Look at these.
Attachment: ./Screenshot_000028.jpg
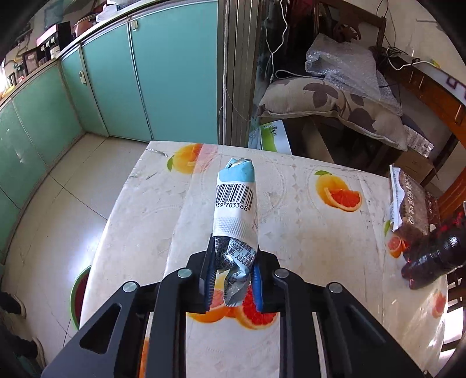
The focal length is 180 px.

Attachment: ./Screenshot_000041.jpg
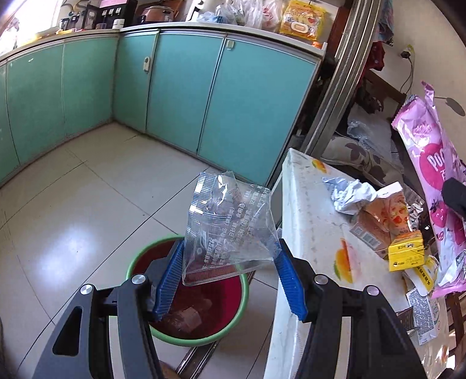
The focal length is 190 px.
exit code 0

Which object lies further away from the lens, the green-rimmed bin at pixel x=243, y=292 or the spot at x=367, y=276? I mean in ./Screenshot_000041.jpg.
green-rimmed bin at pixel x=243, y=292
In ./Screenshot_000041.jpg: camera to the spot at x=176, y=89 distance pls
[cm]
85.5
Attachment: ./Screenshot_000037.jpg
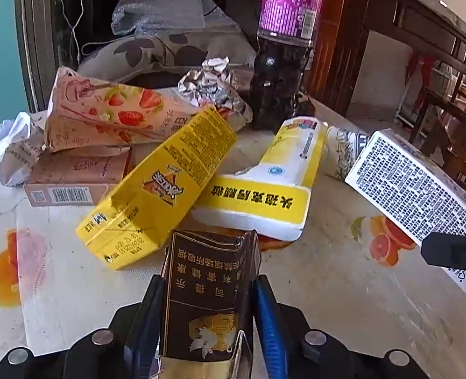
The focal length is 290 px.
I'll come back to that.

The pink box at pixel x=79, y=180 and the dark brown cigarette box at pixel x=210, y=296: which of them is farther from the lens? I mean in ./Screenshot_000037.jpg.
pink box
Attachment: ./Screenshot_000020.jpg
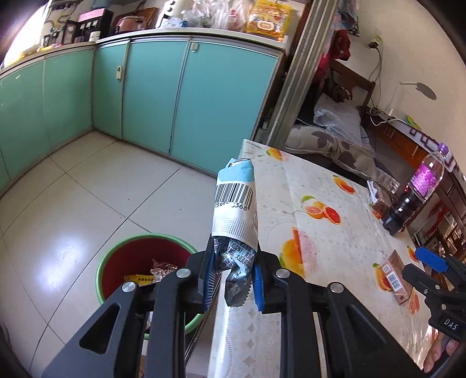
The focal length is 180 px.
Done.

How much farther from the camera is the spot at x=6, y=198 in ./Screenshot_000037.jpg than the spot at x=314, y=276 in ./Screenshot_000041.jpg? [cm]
12.0
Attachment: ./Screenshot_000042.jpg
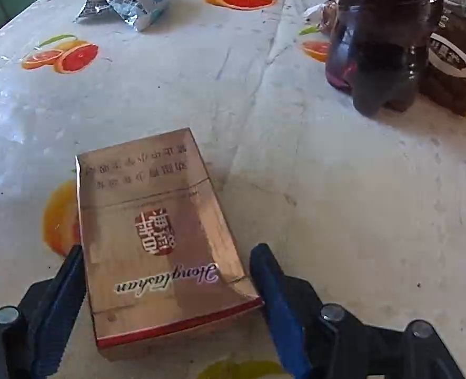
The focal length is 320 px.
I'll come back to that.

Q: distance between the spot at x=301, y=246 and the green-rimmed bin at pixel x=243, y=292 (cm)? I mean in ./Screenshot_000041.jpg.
19.5
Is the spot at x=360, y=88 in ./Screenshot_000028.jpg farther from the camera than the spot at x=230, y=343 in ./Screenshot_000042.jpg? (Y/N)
Y
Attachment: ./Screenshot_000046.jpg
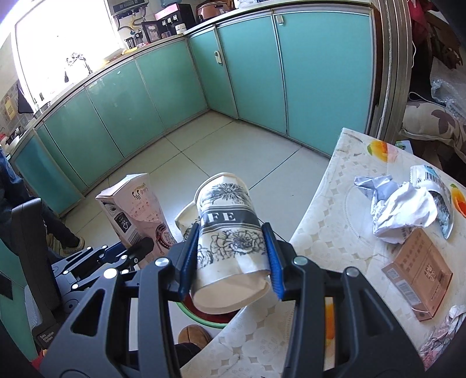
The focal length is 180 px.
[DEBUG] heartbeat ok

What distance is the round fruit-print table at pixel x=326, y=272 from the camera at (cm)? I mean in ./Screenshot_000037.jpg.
19.0
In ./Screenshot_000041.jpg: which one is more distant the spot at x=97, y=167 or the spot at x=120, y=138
spot at x=120, y=138
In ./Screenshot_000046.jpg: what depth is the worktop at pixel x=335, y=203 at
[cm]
16.4
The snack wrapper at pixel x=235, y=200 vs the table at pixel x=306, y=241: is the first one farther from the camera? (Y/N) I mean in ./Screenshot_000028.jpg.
N
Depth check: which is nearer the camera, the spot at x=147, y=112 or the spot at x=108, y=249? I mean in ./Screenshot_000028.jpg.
spot at x=108, y=249
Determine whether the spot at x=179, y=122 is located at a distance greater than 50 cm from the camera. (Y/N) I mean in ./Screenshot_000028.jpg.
Y
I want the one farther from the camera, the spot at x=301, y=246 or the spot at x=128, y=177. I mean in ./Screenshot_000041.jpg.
spot at x=128, y=177
